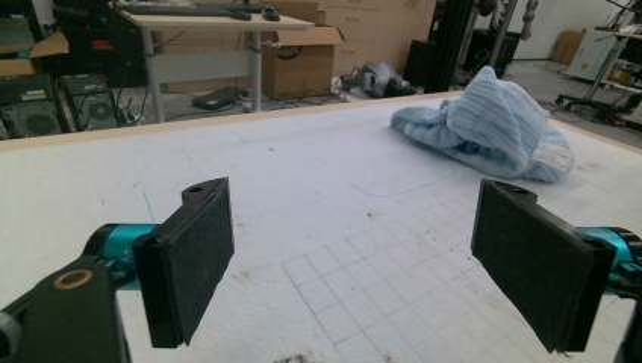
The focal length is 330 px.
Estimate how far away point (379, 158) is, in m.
0.404
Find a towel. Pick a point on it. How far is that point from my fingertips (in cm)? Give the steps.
Where the fingertips would meet: at (349, 203), depth ≈ 11.4 cm
Towel: at (489, 129), depth ≈ 37.3 cm
Forward = object depth - fingertip depth = 37.3 - 11.4 = 25.9 cm
Right of the fingertips ≈ 18.2 cm
Down from the fingertips ≈ -6.7 cm
Distance = sqrt(forward^2 + right^2 + down^2) = sqrt(25.9^2 + 18.2^2 + (-6.7)^2) = 32.4 cm
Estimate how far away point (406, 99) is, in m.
0.638
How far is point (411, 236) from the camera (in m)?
0.281
